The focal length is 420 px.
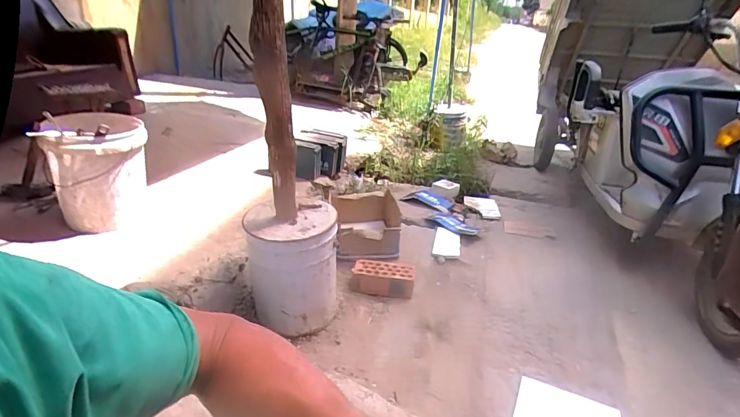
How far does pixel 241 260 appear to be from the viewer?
4.972ft

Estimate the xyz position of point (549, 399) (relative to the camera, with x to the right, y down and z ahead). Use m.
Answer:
(0.537, 0.569, 1.262)

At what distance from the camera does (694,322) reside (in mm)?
1657

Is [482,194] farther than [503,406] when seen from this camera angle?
Yes

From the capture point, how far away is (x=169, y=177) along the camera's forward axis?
216.3 cm

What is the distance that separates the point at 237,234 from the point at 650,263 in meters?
1.755

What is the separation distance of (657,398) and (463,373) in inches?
23.48

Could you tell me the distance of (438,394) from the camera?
4.128 ft

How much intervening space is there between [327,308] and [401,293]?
14.14 inches

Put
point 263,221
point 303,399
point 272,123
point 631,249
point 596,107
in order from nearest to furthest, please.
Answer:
point 303,399
point 272,123
point 263,221
point 631,249
point 596,107

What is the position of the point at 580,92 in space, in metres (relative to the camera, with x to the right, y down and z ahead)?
(1.154, -0.635, 2.324)

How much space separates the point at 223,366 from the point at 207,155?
7.618 feet

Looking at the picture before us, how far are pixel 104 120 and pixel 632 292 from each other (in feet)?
7.341

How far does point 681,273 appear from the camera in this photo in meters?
1.756

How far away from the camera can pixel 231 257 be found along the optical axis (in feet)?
4.972

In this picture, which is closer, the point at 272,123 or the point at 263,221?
the point at 272,123

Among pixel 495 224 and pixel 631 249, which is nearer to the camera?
pixel 631 249

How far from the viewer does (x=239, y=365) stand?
369 millimetres

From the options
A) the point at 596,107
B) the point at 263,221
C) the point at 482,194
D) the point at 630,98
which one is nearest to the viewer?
the point at 263,221

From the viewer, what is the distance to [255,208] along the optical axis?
1425 mm

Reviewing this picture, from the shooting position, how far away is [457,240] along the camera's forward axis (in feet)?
7.150

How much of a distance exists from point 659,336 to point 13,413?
1.922m

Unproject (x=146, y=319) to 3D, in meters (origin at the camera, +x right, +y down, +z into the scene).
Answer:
(-0.170, 0.084, 0.322)
